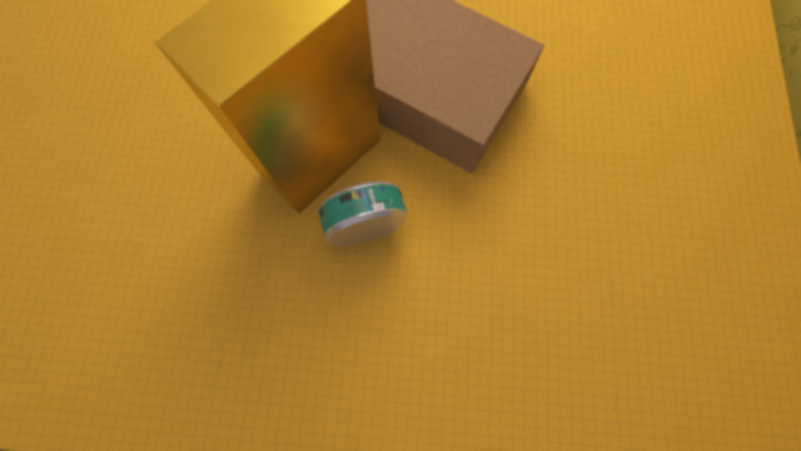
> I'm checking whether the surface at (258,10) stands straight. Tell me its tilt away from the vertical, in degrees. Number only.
90
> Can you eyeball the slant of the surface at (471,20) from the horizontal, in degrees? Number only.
0
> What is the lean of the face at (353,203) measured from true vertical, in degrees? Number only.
82
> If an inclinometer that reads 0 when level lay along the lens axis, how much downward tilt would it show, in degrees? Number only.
74
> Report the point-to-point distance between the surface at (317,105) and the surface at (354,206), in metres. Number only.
0.093
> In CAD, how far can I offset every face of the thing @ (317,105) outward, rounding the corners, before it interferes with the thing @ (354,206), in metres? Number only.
0.029
